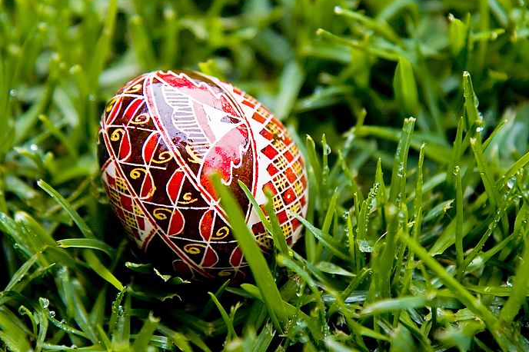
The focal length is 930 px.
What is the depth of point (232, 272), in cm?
21.7
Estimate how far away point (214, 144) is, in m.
0.209
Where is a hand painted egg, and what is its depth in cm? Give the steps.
Position in the image: (182, 164)
Edge pixels: (118, 94), (291, 244)
Span in pixels = √((291 - 118)² + (244 - 94)²) = 229 px
Actual span ≈ 5.2 cm
Depth = focal length × actual span / span in pixels = 930 × 5.2 / 229 = 21.1 cm
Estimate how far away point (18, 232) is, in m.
0.220
